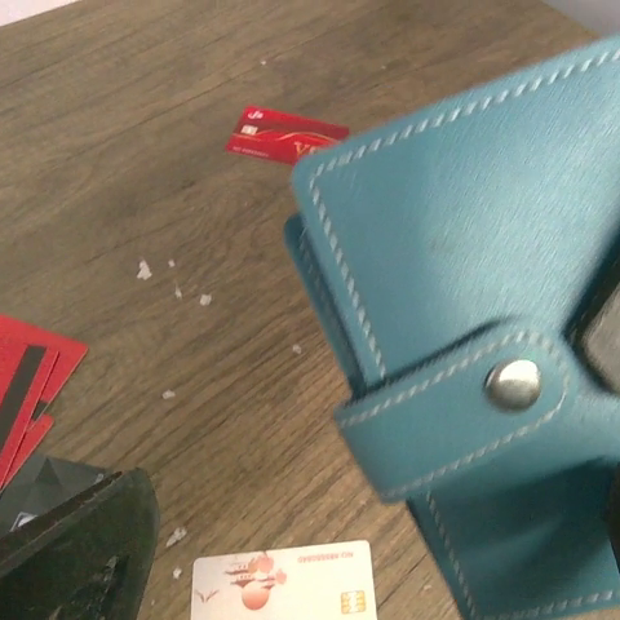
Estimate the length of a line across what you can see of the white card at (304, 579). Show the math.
Actual span ≈ 8.6 cm
Endpoints: (193, 579), (372, 579)
Span in the image = 372 - 193 = 179 px
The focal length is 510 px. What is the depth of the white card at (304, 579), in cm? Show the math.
Distance = focal length · actual span / span in the image = 510 · 8.6 / 179 = 24.5 cm
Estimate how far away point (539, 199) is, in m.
0.090
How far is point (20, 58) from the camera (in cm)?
40.3
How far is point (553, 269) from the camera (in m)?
0.091
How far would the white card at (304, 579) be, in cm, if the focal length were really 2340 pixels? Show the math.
Distance = focal length · actual span / span in the image = 2340 · 8.6 / 179 = 112.4 cm
